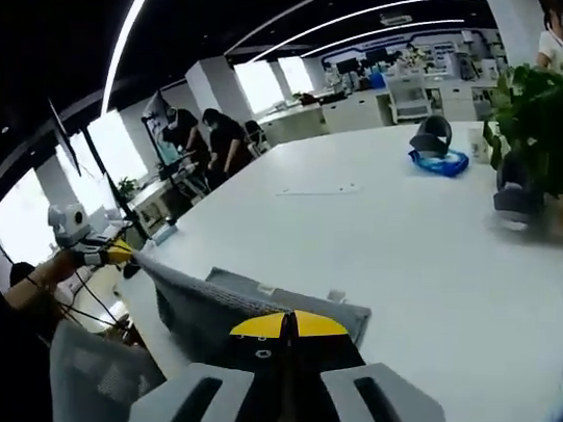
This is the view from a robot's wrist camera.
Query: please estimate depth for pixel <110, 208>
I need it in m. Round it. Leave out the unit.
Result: 0.83
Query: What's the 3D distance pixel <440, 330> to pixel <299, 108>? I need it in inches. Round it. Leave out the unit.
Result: 152
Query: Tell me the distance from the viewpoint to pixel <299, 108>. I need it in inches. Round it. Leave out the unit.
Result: 139
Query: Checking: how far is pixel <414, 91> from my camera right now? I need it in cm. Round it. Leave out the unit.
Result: 197
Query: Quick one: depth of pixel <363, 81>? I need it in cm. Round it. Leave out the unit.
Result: 300
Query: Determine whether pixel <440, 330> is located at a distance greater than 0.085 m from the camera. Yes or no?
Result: yes
